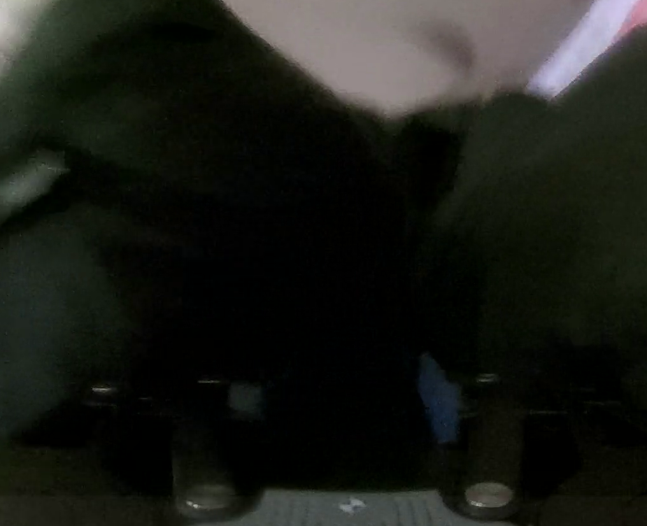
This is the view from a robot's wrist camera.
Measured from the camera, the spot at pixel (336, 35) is 42 centimetres away.
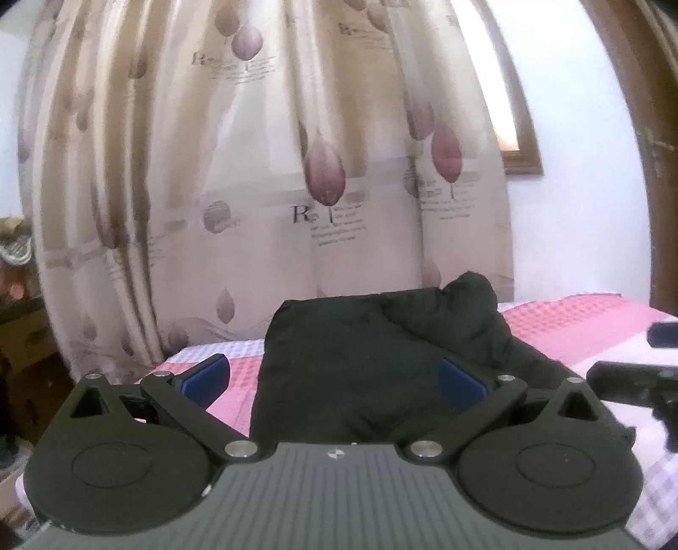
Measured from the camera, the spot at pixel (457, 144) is 64 centimetres away.
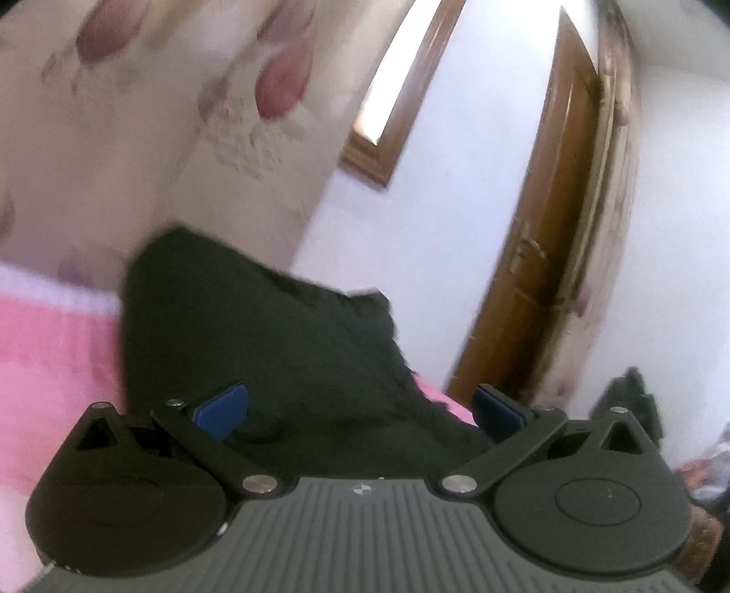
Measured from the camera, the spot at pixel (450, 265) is 80 centimetres away.
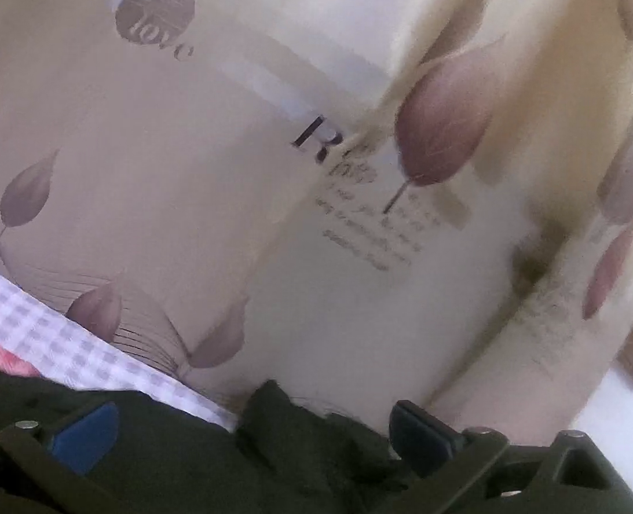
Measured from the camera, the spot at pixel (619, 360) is 51 centimetres away.
